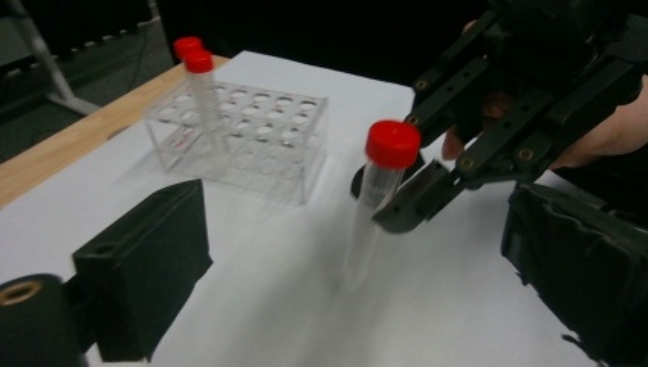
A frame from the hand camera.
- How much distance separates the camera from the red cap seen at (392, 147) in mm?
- 128 millimetres.
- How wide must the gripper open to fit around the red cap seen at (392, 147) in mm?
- 21 millimetres.
